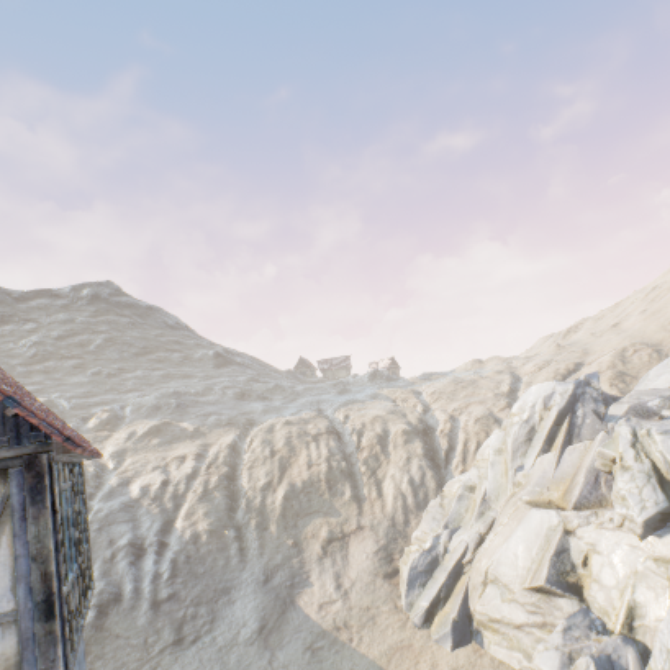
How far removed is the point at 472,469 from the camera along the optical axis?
3548 cm

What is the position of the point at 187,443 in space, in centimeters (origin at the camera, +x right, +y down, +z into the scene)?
(-1410, 1066, 5140)

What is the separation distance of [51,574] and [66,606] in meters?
1.06

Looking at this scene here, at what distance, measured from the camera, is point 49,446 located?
23.6ft

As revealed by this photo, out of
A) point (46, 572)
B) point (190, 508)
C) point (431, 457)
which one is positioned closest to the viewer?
point (46, 572)

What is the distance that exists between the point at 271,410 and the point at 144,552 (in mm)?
28975

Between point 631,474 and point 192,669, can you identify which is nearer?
point 631,474

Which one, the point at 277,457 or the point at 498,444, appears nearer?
the point at 498,444

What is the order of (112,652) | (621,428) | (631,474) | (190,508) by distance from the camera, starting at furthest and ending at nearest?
(190,508) > (112,652) > (621,428) > (631,474)

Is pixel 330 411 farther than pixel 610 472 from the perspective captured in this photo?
Yes

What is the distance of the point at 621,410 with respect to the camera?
1071 inches

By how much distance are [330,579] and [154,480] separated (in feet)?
62.0

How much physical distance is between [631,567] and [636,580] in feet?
1.94

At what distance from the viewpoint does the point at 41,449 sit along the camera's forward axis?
7.15 metres

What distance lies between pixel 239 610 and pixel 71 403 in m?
44.5

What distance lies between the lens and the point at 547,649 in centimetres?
2019

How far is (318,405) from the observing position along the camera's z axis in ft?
209

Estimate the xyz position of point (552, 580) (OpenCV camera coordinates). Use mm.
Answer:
(9693, 10962, 22475)

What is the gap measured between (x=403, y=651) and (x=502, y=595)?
5.27 m

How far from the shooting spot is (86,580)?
10717mm

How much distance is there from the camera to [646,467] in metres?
22.3

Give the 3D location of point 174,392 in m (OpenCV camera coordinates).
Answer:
(-19.70, 7.36, 66.10)

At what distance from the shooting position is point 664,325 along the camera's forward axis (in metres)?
50.2
